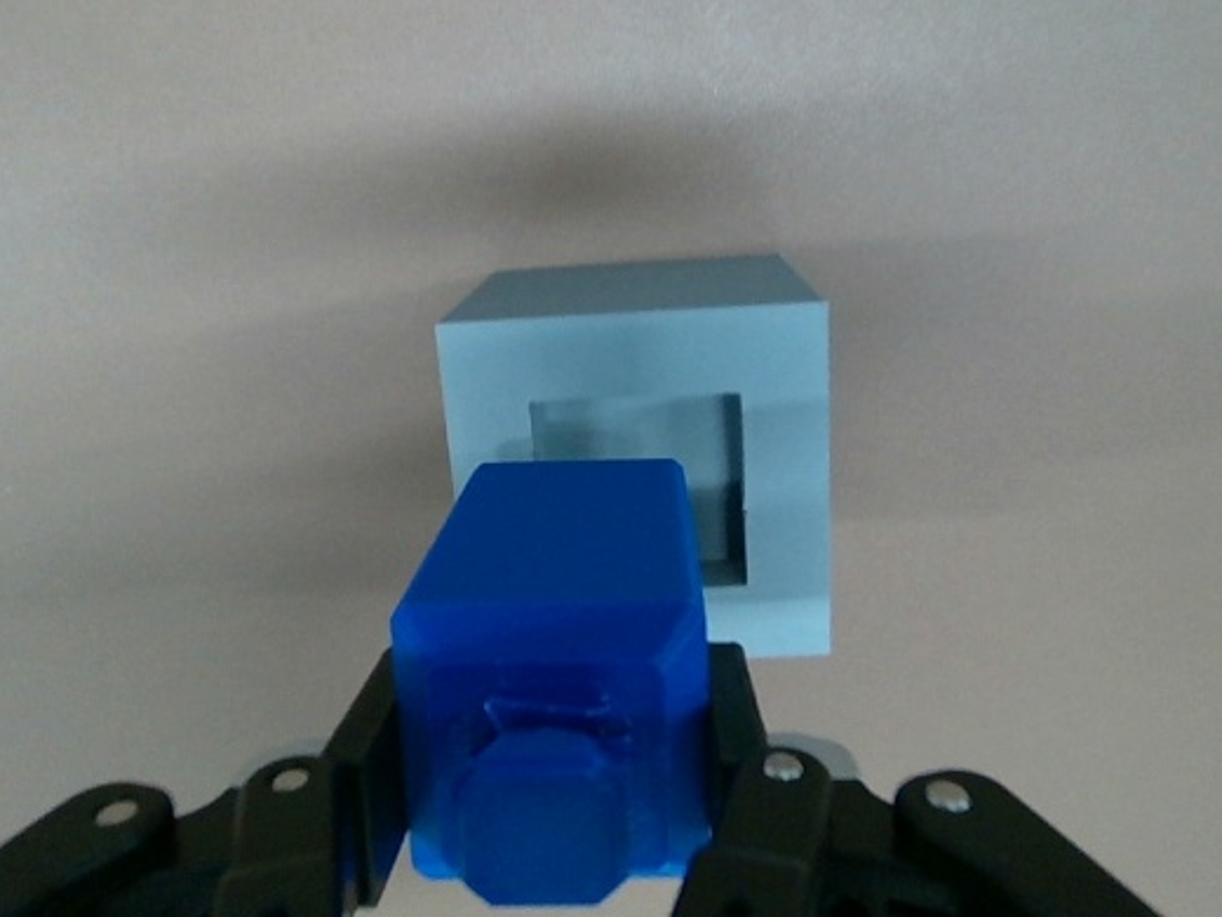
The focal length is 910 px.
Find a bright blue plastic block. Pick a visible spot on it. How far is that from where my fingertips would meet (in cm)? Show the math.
Where the fingertips would meet: at (569, 665), depth: about 15.5 cm
Bright blue plastic block: at (551, 652), depth: about 13.2 cm
Forward = object depth - fingertip depth = 13.2 - 15.5 = -2.3 cm
Right of the fingertips: about -0.1 cm
Down from the fingertips: about -1.0 cm
Straight-line distance = sqrt(forward^2 + right^2 + down^2) = sqrt((-2.3)^2 + (-0.1)^2 + (-1.0)^2) = 2.5 cm
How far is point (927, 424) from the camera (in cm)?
29.4
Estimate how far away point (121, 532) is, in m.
0.31
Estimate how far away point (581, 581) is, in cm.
14.3
